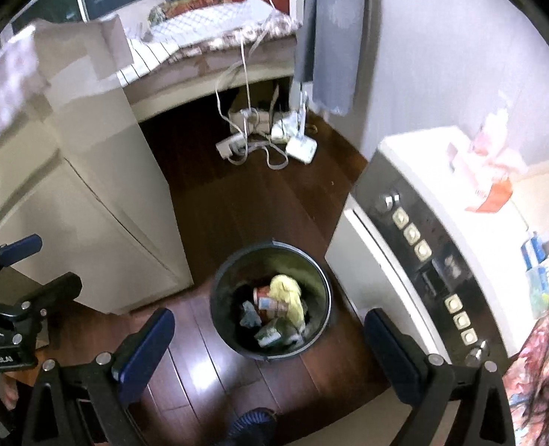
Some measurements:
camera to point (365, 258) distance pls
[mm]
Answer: 439mm
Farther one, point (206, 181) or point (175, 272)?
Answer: Point (206, 181)
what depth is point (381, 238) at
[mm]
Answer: 394mm
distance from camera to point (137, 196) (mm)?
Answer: 443mm
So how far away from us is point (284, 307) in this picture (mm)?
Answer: 548mm
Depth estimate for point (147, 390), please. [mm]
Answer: 477mm
